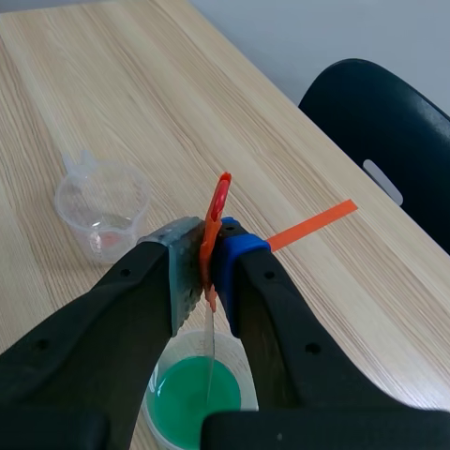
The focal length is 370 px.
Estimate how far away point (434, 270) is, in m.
0.490
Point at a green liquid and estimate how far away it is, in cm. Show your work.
Pixel: (182, 408)
Opposite edges: (160, 430), (226, 367)
Size in the image = sqrt((226 - 160)^2 + (430 - 367)^2) = 91 px
True size ≈ 7.8 cm
Distance = focal length * true size / size in the image = 370 * 7.8 / 91 = 31.7 cm
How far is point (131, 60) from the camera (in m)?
0.652
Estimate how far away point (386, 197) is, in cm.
55.7
